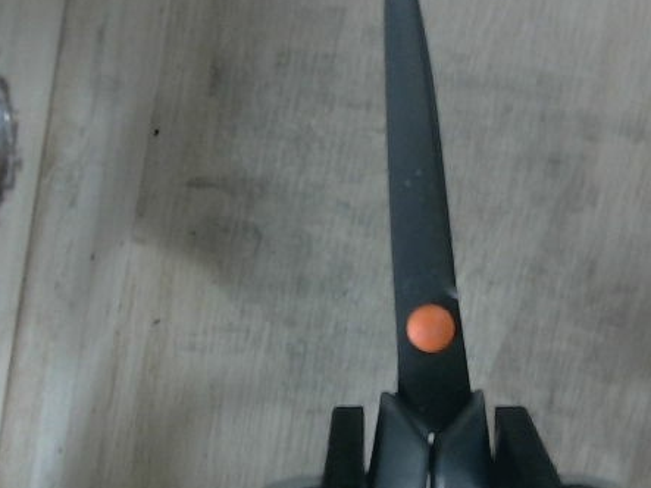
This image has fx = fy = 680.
larger camera distance point 152,221 or point 96,74 - Point 152,221
point 409,128 depth from viewpoint - 156 mm
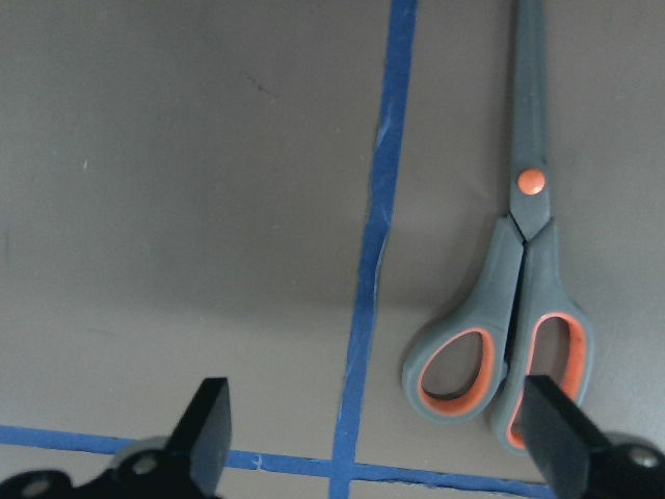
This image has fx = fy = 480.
larger camera distance point 210,61 or point 281,392 - Point 281,392
point 490,421 depth from viewpoint - 214 mm
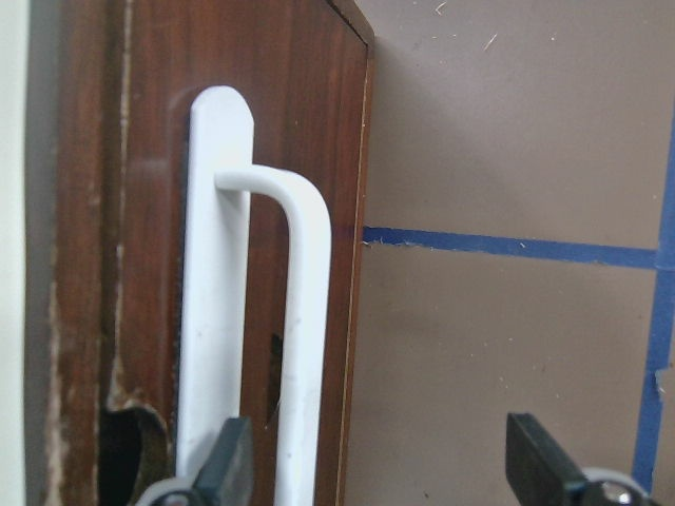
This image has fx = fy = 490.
larger camera distance point 215,466 or point 449,310 - Point 449,310
point 12,266 depth from viewpoint - 99 mm
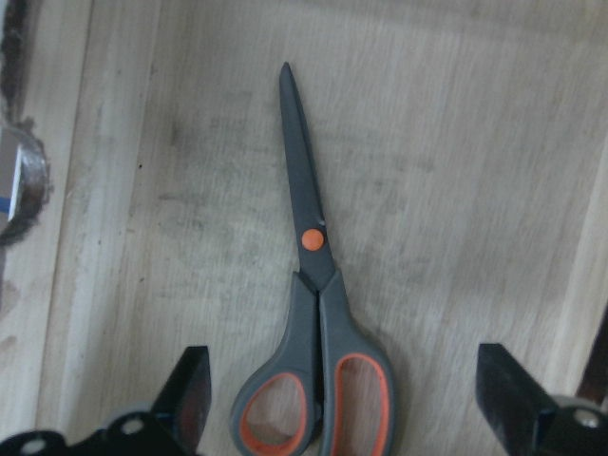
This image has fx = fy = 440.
point 289,208 depth from viewpoint - 204 mm
